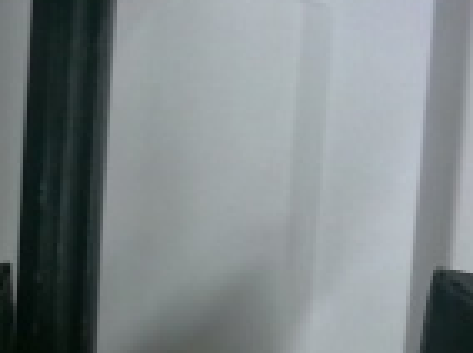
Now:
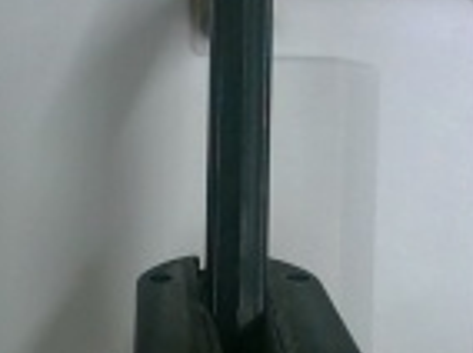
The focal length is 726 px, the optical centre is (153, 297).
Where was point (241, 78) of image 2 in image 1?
moved
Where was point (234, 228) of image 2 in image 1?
moved
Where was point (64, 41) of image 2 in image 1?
out of view
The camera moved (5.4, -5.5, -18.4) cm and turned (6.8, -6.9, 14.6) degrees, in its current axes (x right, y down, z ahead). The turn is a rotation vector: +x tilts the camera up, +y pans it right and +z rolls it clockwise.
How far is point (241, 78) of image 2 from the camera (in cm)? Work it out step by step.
In image 1: it moved, so can't triangulate
Depth by eye ≈ 9.2 cm
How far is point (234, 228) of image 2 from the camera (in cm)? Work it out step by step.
In image 1: it moved, so can't triangulate
Depth by eye ≈ 9.3 cm
